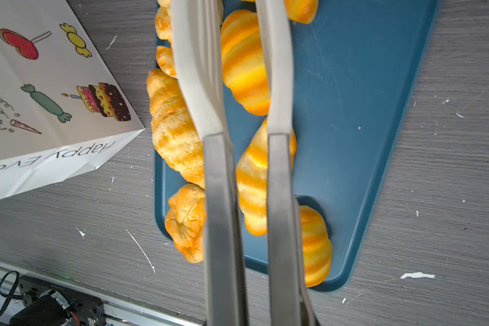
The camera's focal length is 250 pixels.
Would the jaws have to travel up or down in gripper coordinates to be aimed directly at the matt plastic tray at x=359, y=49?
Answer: up
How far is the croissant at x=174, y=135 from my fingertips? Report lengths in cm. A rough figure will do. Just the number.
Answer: 21
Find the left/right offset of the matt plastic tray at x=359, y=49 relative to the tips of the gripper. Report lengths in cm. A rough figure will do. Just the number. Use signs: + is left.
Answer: -10
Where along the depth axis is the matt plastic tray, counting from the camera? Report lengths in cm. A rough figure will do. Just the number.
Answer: 23
